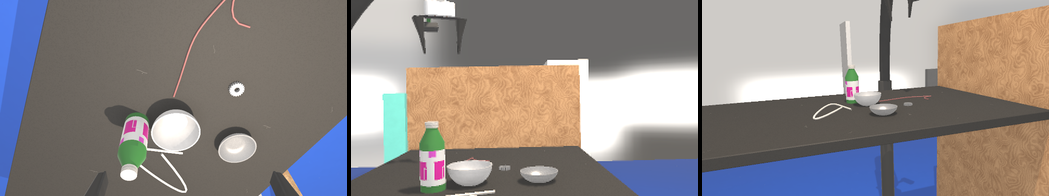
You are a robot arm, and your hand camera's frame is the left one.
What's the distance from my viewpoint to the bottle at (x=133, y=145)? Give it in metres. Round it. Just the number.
0.44
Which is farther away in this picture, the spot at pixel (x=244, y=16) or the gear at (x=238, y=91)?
gear at (x=238, y=91)
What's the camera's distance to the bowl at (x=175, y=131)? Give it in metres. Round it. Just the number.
0.56
